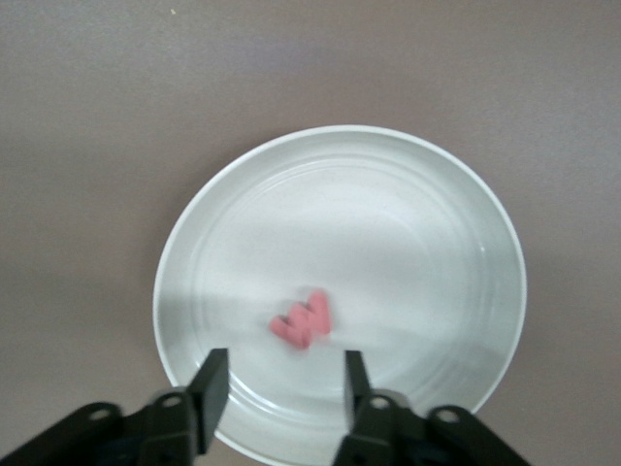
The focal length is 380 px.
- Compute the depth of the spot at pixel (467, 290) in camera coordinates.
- Roughly 21.4 cm
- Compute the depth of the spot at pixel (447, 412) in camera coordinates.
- Roughly 10.7 cm
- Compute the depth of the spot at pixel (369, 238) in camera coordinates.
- Roughly 20.7 cm
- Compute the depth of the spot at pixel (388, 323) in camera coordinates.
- Roughly 22.0 cm
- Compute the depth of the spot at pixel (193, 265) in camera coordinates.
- Roughly 19.7 cm
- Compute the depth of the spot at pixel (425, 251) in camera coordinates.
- Roughly 21.0 cm
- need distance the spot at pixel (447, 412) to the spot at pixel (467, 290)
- Roughly 11.9 cm
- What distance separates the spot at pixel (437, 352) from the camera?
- Roughly 22.4 cm
